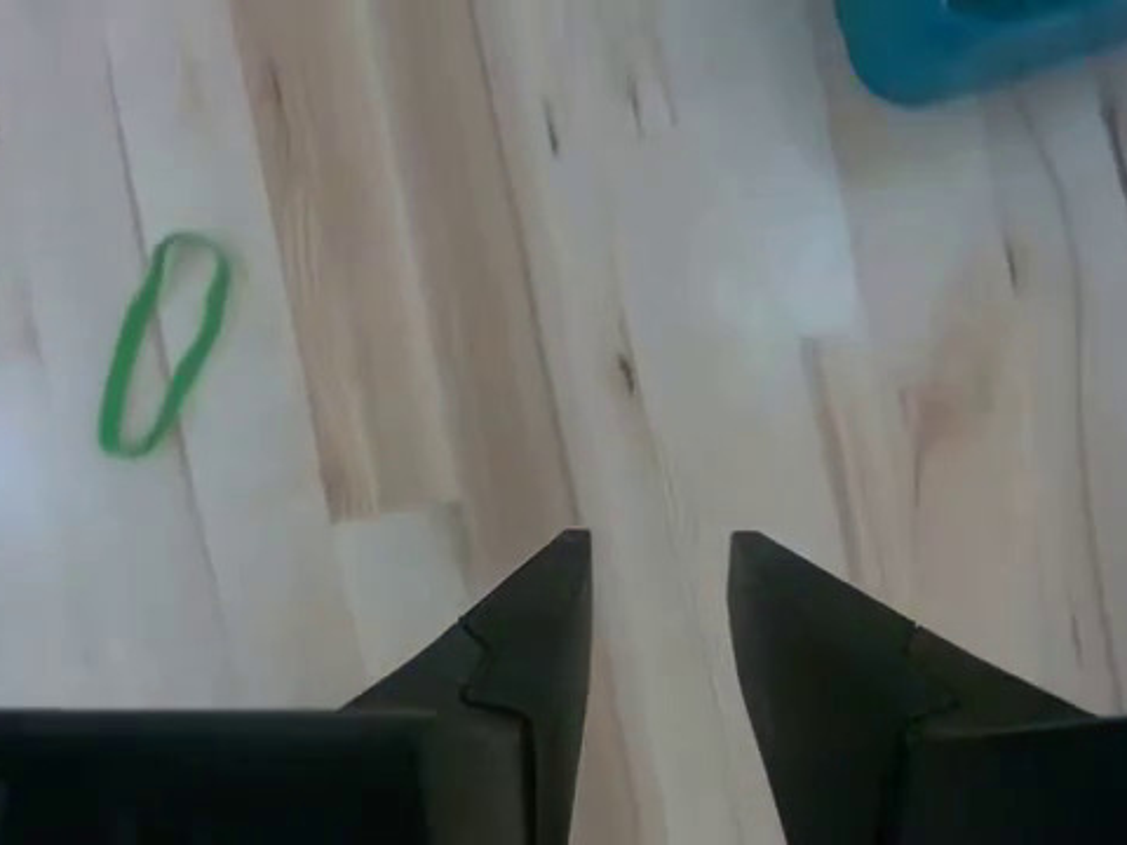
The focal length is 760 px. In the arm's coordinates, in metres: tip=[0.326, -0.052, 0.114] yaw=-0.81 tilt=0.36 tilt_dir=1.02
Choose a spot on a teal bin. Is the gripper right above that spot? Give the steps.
Teal bin: pixel (933, 48)
Where the gripper would land: (663, 483)
Offset right in the image ~ 0.062 m
Offset up in the image ~ 0.105 m
Image right, in the arm's axes = (cos(yaw), sin(yaw)) = (cos(-0.81), sin(-0.81)) = (0.689, -0.724)
Image up, in the arm's axes = (-sin(yaw), cos(yaw)) = (0.724, 0.689)
Move = offset right * image right + offset up * image up = 0.062 * (0.689, -0.724) + 0.105 * (0.724, 0.689) = (0.119, 0.027) m
Goal = tip + move = (0.326, -0.052) + (0.119, 0.027) = (0.445, -0.025) m
Length of the move = sqrt(0.119**2 + 0.027**2) = 0.122 m
Lined up (within 0.02 m)? 0.122 >= 0.02, so no
